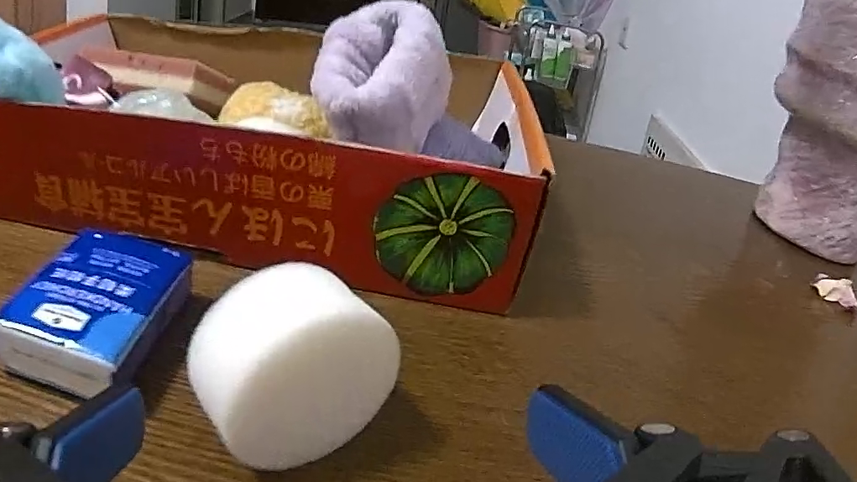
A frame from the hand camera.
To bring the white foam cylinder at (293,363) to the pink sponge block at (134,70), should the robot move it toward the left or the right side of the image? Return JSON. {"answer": "left"}
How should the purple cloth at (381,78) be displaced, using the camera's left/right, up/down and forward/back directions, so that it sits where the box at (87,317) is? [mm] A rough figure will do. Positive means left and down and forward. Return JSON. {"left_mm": 105, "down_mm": 97, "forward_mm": -60}
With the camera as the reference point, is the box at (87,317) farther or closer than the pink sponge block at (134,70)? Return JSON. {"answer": "closer"}
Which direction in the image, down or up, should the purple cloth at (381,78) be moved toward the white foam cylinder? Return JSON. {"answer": "down"}
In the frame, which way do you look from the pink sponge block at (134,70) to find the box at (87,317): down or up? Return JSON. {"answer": "down"}
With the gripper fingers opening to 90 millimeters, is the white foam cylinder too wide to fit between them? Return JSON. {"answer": false}
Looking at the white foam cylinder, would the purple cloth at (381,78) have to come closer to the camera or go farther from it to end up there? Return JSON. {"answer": "closer"}
